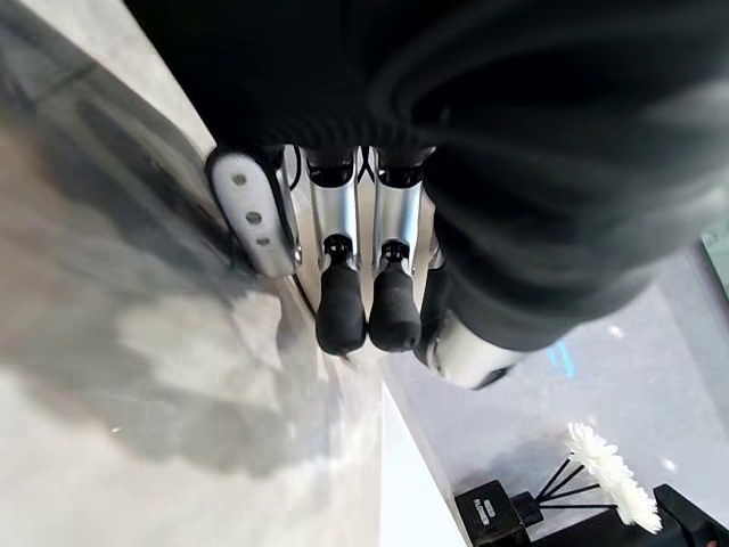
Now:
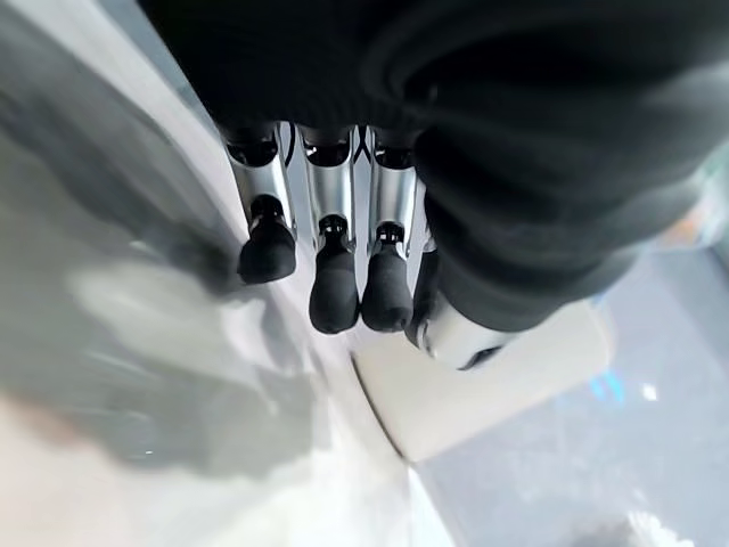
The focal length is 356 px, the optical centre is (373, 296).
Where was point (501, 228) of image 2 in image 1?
on the gripper
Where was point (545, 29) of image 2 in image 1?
on the gripper
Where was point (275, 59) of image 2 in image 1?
on the gripper
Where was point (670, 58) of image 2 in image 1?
on the gripper
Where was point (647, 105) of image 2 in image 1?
on the gripper
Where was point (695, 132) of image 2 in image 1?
on the gripper
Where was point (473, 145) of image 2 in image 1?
on the gripper
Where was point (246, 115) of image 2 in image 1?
on the gripper
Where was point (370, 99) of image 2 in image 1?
on the gripper
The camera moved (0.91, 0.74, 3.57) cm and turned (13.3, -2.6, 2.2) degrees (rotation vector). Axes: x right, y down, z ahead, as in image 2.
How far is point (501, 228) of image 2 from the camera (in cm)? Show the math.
Match in image 1: it moves with the camera, so can't triangulate
Estimated depth: about 6.3 cm
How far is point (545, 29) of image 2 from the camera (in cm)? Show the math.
Match in image 1: it moves with the camera, so can't triangulate
Estimated depth: about 4.1 cm
